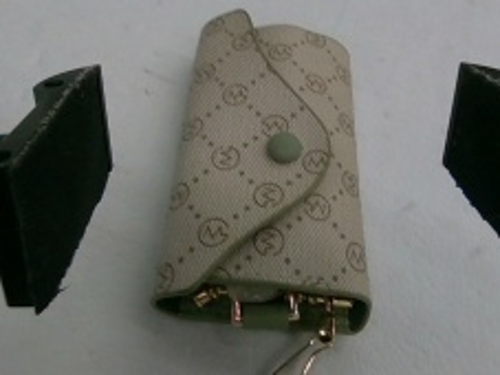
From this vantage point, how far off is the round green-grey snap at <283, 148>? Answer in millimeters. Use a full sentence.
The estimated depth of the round green-grey snap at <283, 148> from the camera is 141mm.
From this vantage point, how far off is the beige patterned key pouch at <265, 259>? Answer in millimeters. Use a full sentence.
The estimated depth of the beige patterned key pouch at <265, 259> from the camera is 130mm.
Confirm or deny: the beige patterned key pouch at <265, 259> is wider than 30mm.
Yes.
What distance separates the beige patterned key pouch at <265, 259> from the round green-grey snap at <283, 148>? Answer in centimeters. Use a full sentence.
The beige patterned key pouch at <265, 259> and the round green-grey snap at <283, 148> are 3.2cm apart.
